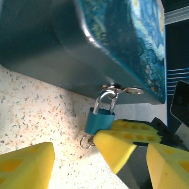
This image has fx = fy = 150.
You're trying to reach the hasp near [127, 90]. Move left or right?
right
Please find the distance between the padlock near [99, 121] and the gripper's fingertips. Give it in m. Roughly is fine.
about 0.05 metres
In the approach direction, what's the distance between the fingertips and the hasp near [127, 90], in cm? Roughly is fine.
about 5 centimetres
